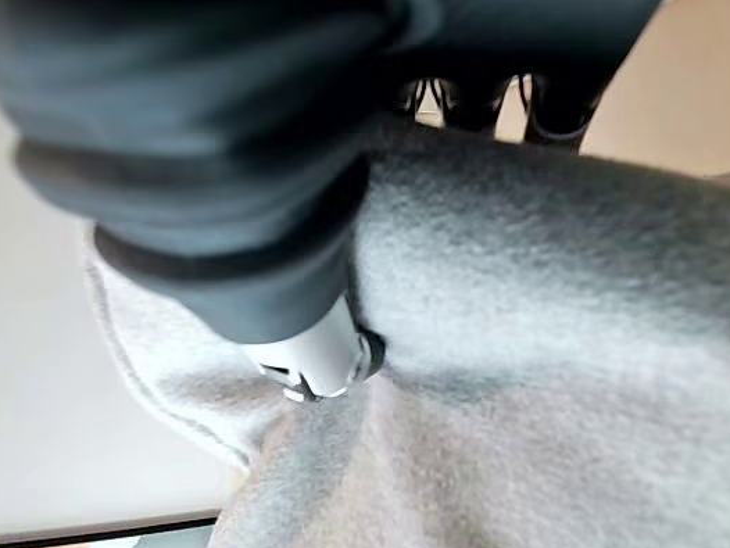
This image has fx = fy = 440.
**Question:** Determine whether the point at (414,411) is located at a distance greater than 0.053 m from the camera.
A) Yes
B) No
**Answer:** A

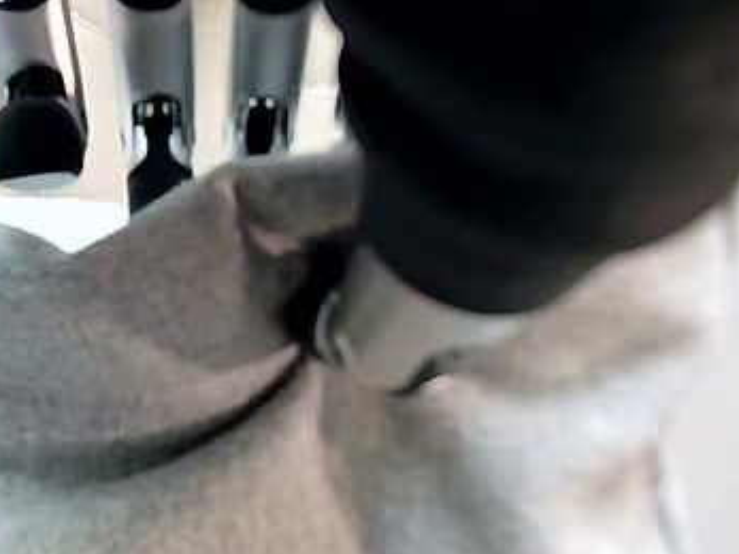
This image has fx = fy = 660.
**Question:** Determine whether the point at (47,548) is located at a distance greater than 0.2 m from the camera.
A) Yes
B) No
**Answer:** B

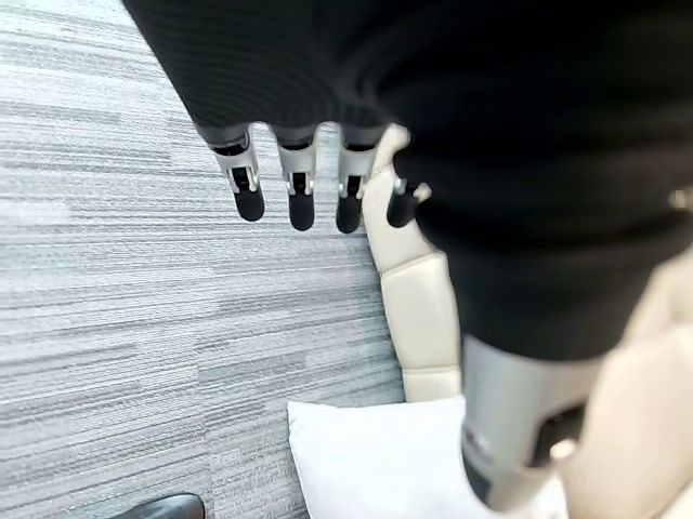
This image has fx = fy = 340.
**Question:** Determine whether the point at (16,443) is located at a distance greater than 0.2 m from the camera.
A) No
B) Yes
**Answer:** B

